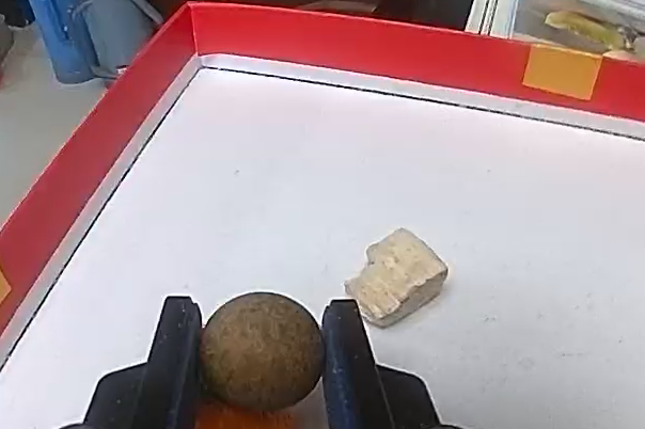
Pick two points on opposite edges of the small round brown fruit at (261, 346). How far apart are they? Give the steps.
True size ~ 2.2 cm
Edge pixels: (261, 292), (261, 412)
Size in pixels = 412 - 292 = 120 px
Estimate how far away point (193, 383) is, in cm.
10.3
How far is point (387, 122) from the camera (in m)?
0.22
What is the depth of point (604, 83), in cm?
19.6
